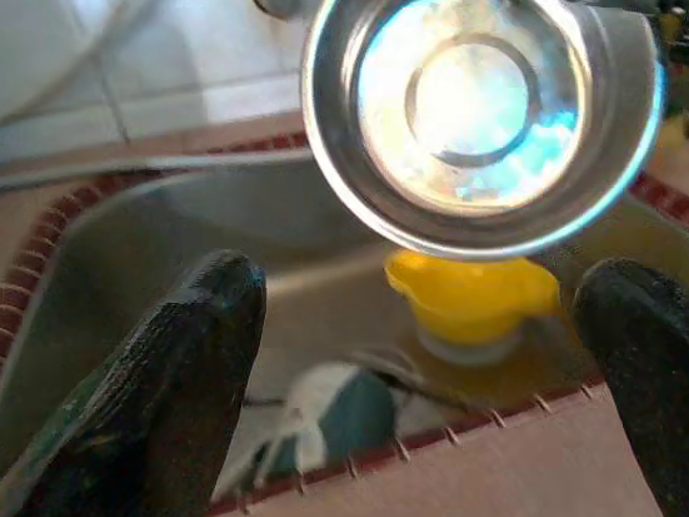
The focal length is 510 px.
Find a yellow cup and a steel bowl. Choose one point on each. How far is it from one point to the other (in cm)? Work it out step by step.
Yellow cup: pixel (467, 303), depth ≈ 40.7 cm
Steel bowl: pixel (484, 110), depth ≈ 22.7 cm
Difference in the image plane ≈ 11.0 cm
Depth difference = 40.7 - 22.7 = 18.0 cm
Straight-line distance = √(difference in the image plane² + depth difference²) = √(11.0² + 18.0²) = 21.1 cm
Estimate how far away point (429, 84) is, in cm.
22.7
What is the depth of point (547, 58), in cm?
22.3
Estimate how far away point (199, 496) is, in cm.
7.4
